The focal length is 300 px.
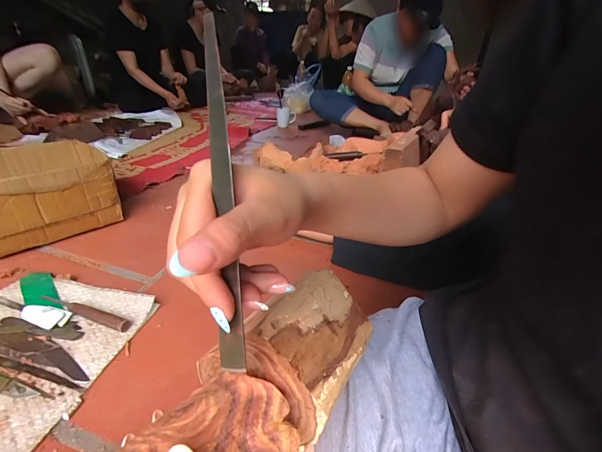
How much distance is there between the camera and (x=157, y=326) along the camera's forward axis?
1.609ft

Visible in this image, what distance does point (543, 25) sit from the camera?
202 millimetres

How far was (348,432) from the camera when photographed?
23.2 cm

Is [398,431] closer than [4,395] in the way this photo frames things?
Yes

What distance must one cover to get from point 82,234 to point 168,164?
53.3 centimetres

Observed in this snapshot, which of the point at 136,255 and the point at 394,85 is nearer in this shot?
the point at 136,255

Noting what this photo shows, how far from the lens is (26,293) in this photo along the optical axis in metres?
0.536

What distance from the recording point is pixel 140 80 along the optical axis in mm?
2015

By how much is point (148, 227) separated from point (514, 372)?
780 millimetres

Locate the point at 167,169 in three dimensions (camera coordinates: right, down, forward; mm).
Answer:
(-495, -210, 1121)

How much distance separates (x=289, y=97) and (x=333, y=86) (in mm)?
479

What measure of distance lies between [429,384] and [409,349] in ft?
0.110

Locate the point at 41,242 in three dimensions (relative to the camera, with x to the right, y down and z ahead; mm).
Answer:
(-563, 36, 654)

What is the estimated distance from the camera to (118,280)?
1.933 ft

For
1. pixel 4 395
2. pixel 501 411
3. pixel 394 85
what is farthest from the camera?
pixel 394 85

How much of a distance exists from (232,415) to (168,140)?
1.502 m

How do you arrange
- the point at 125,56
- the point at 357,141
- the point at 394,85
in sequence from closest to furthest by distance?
the point at 357,141, the point at 394,85, the point at 125,56

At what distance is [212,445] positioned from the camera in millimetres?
141

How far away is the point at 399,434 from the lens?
232 millimetres

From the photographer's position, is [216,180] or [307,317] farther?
[307,317]

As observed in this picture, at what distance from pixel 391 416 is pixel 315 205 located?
0.175m

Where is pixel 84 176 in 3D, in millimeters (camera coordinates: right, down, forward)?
(-473, -108, 660)

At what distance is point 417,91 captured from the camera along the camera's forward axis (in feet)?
5.056
